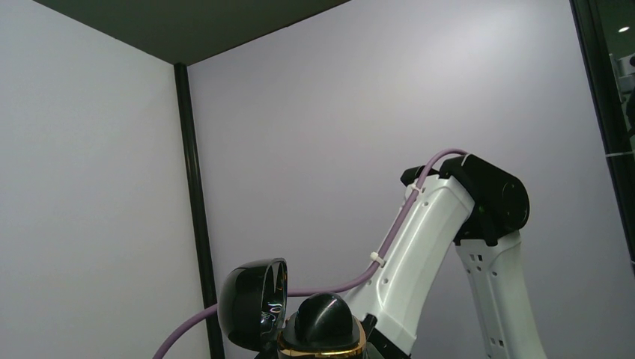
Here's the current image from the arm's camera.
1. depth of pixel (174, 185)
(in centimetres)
Roughly 93.9 cm.
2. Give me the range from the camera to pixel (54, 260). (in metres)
Roughly 0.616 m.
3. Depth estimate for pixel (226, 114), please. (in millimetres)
Roughly 985 mm.
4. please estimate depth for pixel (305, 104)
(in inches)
Roughly 34.9 in.
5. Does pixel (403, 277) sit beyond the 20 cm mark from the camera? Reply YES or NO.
YES.
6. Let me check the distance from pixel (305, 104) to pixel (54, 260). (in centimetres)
Roughly 65.0 cm.
